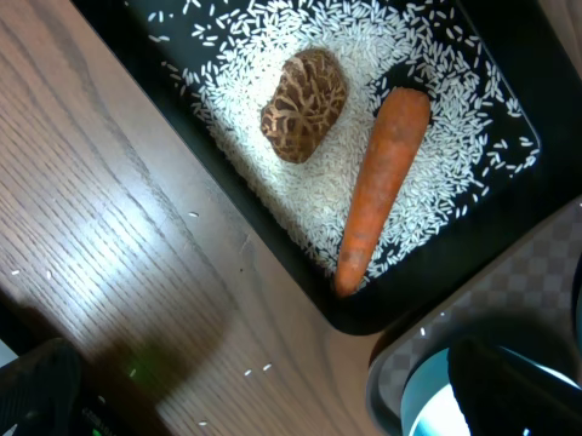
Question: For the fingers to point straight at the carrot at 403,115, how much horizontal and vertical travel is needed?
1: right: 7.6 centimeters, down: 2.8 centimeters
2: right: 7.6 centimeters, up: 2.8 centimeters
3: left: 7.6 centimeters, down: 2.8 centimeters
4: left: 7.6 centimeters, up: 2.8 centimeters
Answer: 2

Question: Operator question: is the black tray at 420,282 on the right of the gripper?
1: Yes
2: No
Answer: 1

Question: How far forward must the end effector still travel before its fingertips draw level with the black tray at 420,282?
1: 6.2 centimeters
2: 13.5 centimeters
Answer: 2

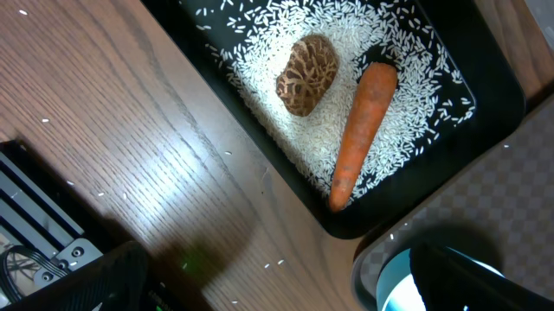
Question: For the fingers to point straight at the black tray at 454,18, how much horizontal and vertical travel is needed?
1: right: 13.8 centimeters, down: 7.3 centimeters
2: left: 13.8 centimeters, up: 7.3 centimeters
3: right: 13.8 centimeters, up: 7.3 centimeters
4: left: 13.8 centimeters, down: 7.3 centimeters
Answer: 3

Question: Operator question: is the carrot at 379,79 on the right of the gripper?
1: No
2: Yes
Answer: 2

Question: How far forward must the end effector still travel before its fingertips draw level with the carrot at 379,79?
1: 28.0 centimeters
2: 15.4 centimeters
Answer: 2

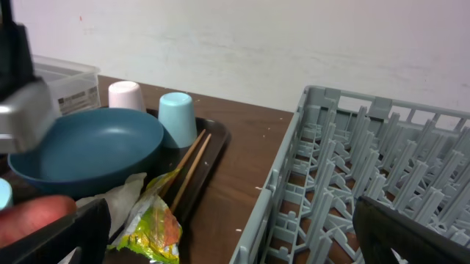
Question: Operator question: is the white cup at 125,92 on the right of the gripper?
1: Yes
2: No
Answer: 2

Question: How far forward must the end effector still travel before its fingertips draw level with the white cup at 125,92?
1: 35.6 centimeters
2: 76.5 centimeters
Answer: 1

